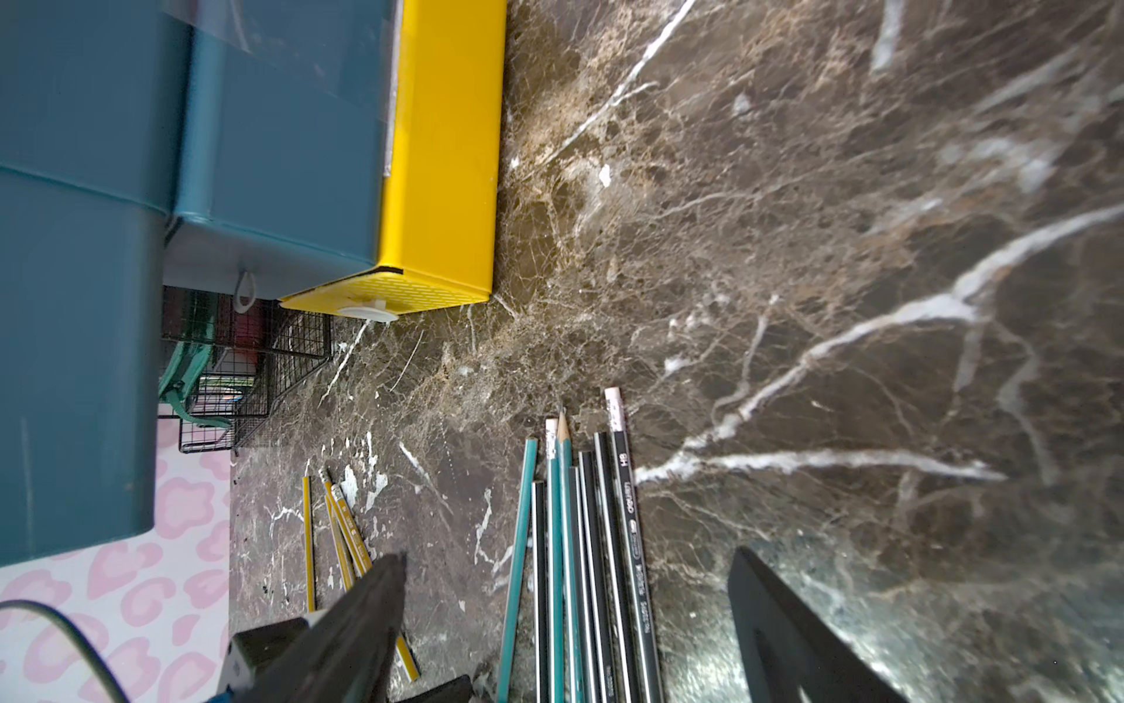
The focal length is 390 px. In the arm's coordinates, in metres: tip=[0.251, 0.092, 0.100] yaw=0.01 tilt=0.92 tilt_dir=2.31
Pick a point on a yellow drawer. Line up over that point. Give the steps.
Yellow drawer: pixel (444, 153)
Spot straight below the gripper: (705, 515)
Offset right in the picture ≈ -0.114 m
Offset up in the picture ≈ 0.174 m
Picture right, in the arm's axes = (cos(yaw), sin(yaw)) = (cos(0.01), sin(0.01)) = (1.000, 0.010)
Picture up, in the arm's axes = (-sin(yaw), cos(yaw)) = (-0.010, 1.000)
Move = offset right × picture right + offset up × picture up = -0.114 × (1.000, 0.010) + 0.174 × (-0.010, 1.000) = (-0.116, 0.173) m
New position = tip + move = (0.251, 0.092) + (-0.116, 0.173) = (0.135, 0.265) m
Distance to move = √((-0.116)² + 0.173²) = 0.208 m
Lined up to begin with (within 0.02 m)? 0.208 ≥ 0.02, so no
